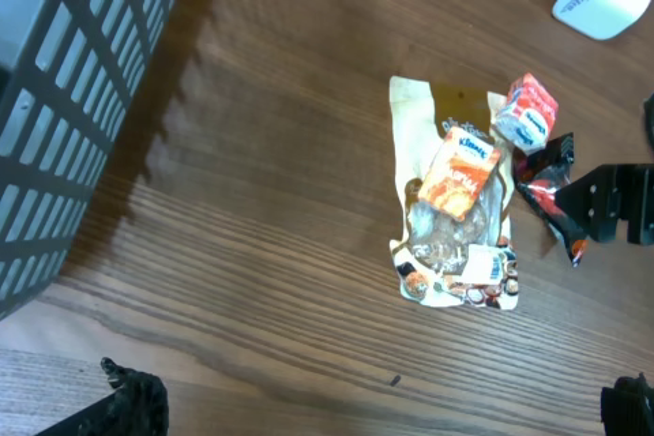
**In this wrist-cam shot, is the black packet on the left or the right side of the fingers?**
right

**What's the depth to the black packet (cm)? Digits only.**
46.8

